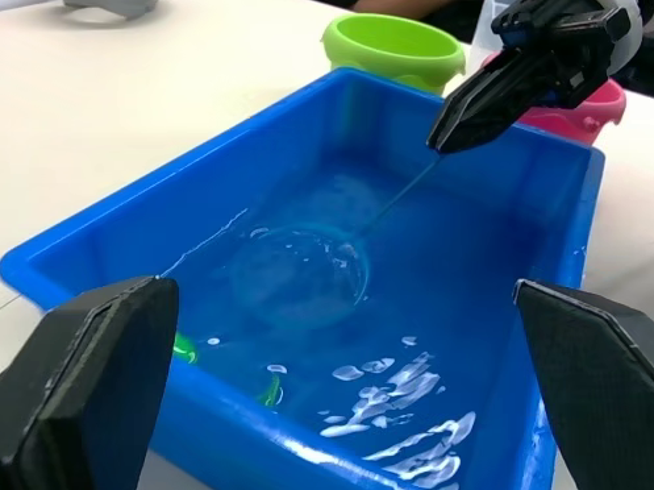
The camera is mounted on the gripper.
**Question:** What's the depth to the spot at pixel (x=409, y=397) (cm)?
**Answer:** approx. 23.1 centimeters

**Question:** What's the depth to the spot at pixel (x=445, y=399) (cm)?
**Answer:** approx. 23.2 centimeters

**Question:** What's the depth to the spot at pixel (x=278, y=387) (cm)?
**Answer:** approx. 22.6 centimeters

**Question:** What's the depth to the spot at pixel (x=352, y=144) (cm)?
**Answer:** approx. 41.0 centimeters

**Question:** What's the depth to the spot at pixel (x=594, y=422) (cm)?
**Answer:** approx. 7.0 centimeters

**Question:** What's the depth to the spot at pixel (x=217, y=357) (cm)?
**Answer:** approx. 23.5 centimeters

